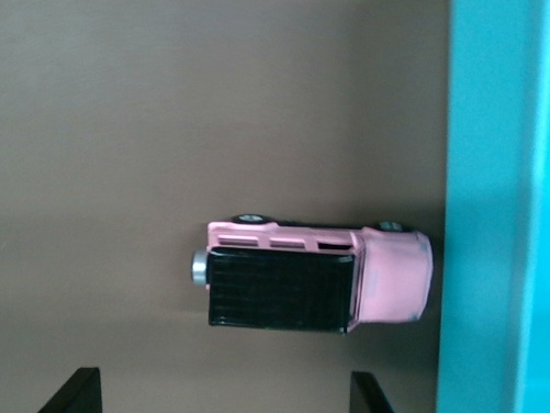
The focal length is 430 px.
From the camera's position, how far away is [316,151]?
23.5cm

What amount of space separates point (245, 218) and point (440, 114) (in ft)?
0.39

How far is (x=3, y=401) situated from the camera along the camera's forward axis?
26.3 centimetres

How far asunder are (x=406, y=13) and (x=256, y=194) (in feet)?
0.40

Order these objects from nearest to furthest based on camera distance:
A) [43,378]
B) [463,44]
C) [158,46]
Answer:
[463,44] < [158,46] < [43,378]

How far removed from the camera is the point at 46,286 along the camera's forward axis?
248 millimetres

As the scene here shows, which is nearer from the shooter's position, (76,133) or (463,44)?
(463,44)

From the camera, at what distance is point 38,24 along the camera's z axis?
21.9 centimetres

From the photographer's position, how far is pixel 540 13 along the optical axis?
0.438 ft

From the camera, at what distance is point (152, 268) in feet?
0.81

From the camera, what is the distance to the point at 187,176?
0.774 ft

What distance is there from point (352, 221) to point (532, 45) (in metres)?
0.13

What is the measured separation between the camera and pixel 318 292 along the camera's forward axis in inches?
7.94

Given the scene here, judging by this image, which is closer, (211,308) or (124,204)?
(211,308)

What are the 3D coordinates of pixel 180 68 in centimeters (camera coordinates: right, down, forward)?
(-5.0, -7.3, 22.5)

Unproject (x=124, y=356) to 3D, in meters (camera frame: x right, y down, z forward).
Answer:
(-0.094, 0.094, 0.257)

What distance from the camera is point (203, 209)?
0.786ft

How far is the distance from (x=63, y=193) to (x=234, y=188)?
0.10m

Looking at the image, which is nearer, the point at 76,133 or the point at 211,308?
the point at 211,308

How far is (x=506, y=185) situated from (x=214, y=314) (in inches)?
5.38

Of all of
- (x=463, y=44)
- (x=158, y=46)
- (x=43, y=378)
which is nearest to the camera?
(x=463, y=44)

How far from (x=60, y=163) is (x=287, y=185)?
12.7 centimetres

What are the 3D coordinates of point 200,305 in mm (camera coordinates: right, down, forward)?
(-45, 60, 251)
